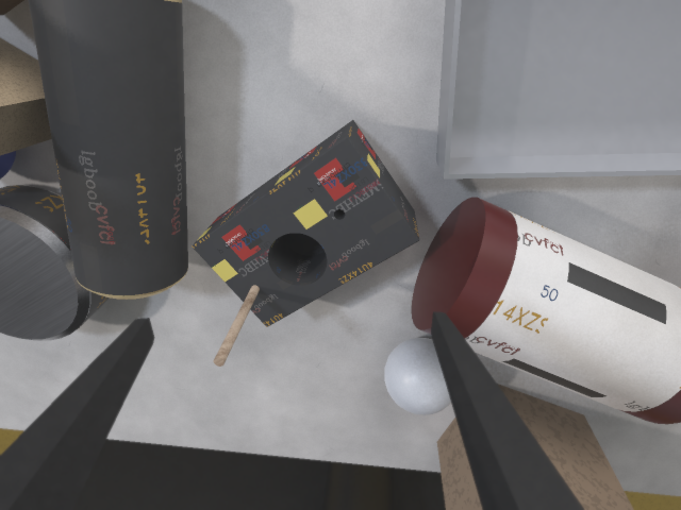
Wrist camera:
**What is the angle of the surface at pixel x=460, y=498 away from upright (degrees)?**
0°

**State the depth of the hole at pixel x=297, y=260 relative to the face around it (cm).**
3 cm

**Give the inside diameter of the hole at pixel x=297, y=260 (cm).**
3 cm

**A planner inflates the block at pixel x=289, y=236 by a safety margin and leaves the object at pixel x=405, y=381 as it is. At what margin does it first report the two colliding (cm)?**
6 cm

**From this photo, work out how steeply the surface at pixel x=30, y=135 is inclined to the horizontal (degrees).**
90°

